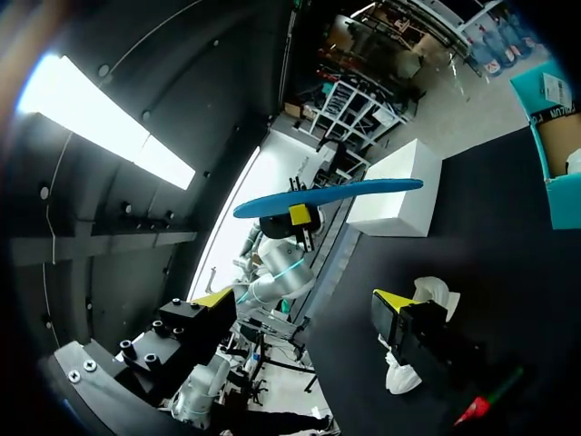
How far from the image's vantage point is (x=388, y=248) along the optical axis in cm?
68.3

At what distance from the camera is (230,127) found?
4.135m

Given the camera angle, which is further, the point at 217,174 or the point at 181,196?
the point at 217,174

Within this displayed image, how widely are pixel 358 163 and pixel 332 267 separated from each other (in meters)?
3.513

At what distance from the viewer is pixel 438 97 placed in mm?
1852

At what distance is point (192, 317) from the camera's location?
67 mm

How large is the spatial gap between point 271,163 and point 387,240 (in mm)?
4678

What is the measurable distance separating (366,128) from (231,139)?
3531 millimetres

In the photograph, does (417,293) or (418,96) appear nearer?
(417,293)

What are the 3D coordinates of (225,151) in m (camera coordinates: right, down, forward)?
(-2.133, -1.968, 4.613)

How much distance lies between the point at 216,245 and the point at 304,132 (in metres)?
3.896

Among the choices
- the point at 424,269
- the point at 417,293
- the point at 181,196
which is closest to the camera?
the point at 417,293

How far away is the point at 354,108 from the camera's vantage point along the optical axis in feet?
12.132

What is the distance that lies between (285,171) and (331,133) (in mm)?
1595

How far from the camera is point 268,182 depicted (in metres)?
4.893

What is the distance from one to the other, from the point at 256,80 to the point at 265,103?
0.857 meters

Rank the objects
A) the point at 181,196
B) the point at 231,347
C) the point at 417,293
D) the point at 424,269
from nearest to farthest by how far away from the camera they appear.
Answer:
1. the point at 417,293
2. the point at 424,269
3. the point at 181,196
4. the point at 231,347

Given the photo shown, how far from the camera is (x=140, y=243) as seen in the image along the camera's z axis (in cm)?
210.9

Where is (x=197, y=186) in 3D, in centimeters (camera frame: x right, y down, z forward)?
(-266.4, -92.5, 417.8)

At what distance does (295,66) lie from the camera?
3.224 m

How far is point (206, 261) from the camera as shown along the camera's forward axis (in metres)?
4.575

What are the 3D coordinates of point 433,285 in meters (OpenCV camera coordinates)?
(0.267, 0.128, 0.313)

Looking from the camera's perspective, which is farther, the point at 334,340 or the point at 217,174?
the point at 217,174
